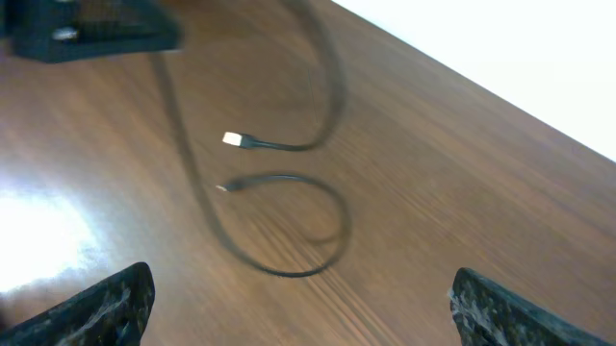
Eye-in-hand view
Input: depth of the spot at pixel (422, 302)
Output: 15.0 inches.
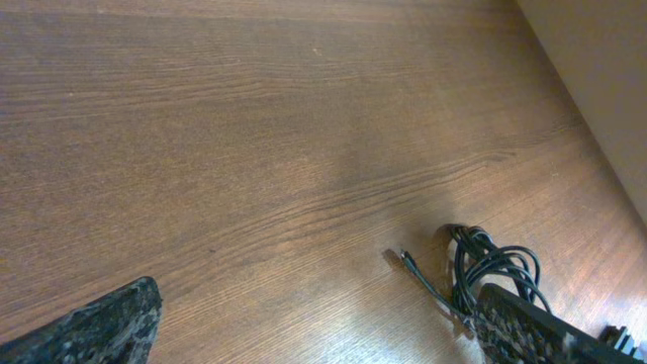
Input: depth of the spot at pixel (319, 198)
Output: 14.2 inches.
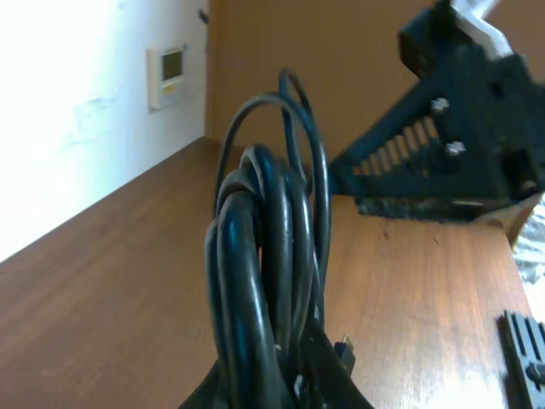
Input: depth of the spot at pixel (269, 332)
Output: 2.7 inches.
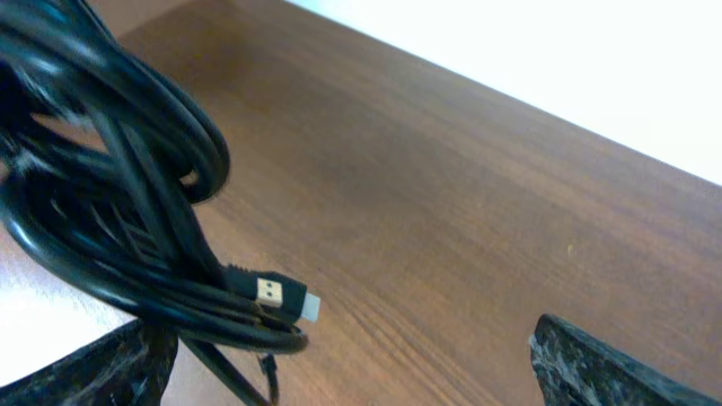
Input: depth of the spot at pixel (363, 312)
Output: 15.6 inches.
